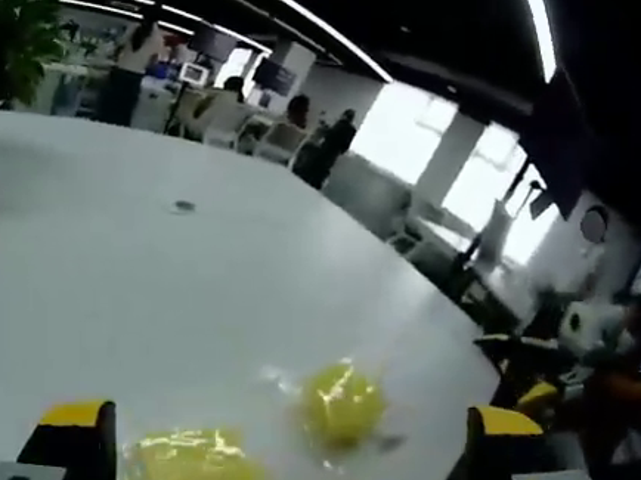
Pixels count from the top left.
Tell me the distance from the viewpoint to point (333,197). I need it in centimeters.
163.3 centimeters
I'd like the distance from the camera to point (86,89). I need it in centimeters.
201.2 centimeters
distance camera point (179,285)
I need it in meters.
0.350 meters
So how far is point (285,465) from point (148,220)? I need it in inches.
15.7 inches
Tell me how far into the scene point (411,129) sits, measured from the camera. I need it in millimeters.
5122 millimeters
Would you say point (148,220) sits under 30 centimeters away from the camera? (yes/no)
no
